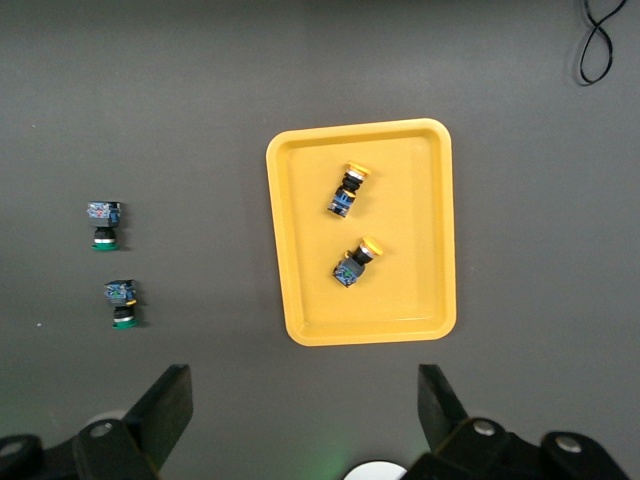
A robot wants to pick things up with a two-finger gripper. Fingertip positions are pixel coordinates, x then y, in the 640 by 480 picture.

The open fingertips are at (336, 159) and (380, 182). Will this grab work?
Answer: Yes

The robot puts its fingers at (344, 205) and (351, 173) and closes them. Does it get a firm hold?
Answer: No

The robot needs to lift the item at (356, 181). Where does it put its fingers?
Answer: [[333, 181], [362, 197]]

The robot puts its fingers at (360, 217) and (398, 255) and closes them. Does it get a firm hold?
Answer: No

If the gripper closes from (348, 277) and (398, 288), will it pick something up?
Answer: No

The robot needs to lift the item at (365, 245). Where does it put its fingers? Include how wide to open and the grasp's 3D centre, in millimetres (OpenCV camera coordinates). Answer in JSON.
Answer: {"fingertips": [[342, 246], [369, 270]], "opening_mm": 57, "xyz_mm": [52, 26, 605]}

